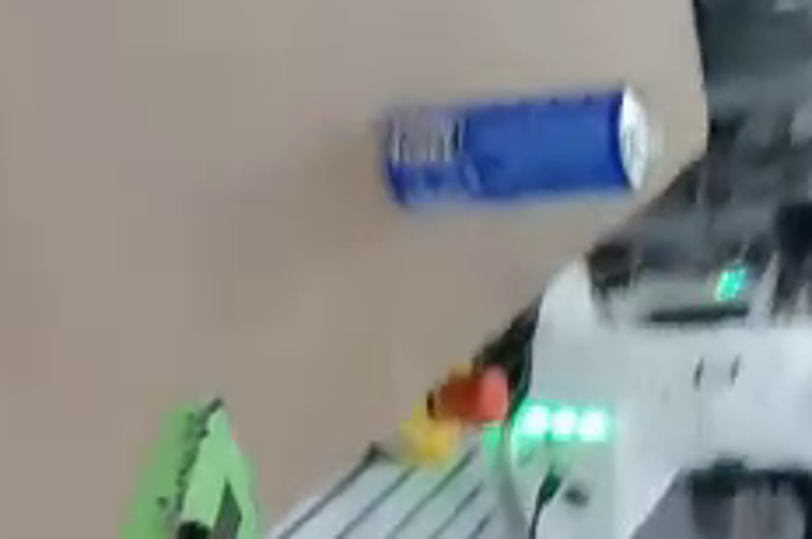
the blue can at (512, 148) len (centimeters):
13.5
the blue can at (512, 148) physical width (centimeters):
4.9
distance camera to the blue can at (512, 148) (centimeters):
60.7
